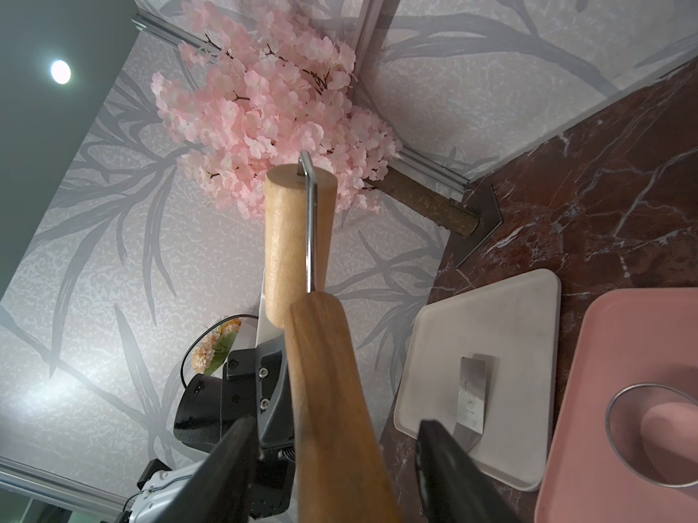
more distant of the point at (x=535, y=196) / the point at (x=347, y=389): The point at (x=535, y=196)
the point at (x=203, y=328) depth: 721 mm
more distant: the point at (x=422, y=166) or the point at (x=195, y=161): The point at (x=422, y=166)
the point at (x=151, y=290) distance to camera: 704 mm
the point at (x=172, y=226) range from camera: 721 mm
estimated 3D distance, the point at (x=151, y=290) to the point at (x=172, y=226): 157 mm
